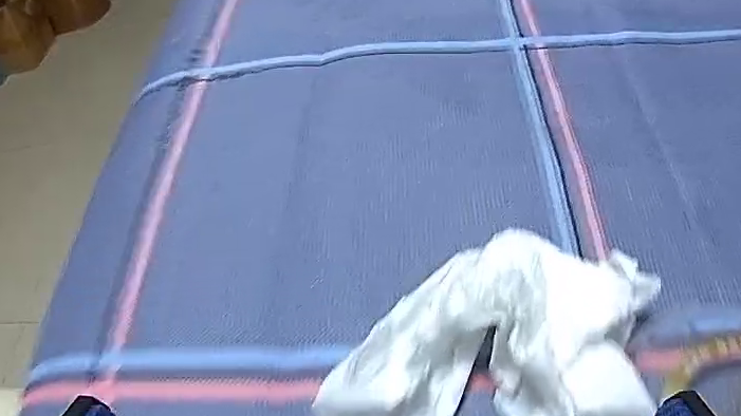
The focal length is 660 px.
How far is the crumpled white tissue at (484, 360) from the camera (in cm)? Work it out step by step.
Actual span ≈ 8.2 cm
Endpoints: (323, 381), (627, 342)
Span in the image = √((627 - 323)² + (381 - 342)²) = 306 px
Distance from the camera = focal length · actual span / span in the image = 660 · 8.2 / 306 = 17.7 cm
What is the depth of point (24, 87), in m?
1.801
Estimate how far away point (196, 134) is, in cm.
27.2
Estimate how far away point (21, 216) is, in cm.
140.6
